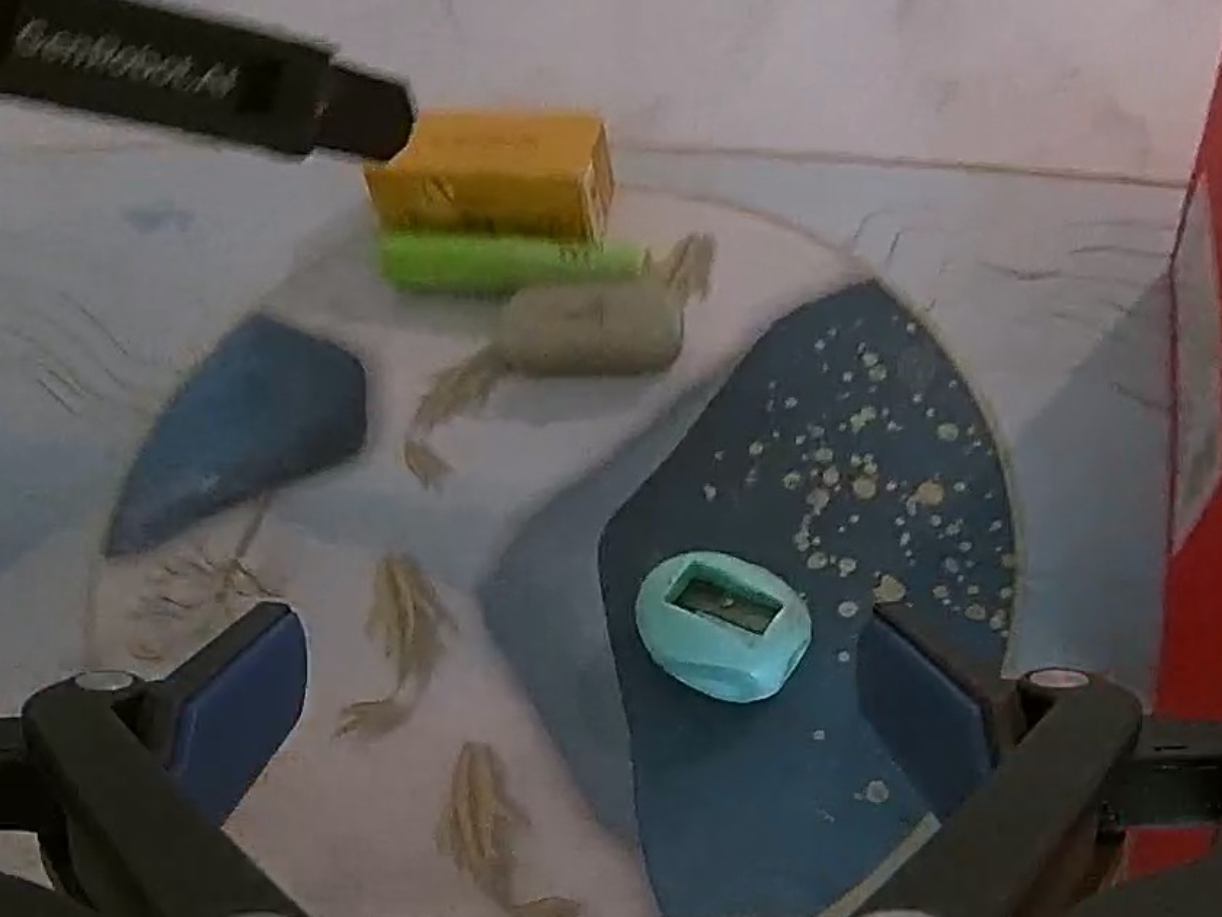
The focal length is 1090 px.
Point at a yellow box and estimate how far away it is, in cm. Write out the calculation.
Pixel: (524, 175)
Edge pixels: (489, 232), (491, 113)
Apparent size = √((491 − 489)² + (232 − 113)²) = 119 px
Physical size ≈ 3.7 cm
Distance from the camera = focal length × physical size ÷ apparent size = 1090 × 3.7 ÷ 119 = 33.9 cm
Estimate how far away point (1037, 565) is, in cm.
24.2
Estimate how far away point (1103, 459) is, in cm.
25.7
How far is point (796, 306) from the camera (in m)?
0.304
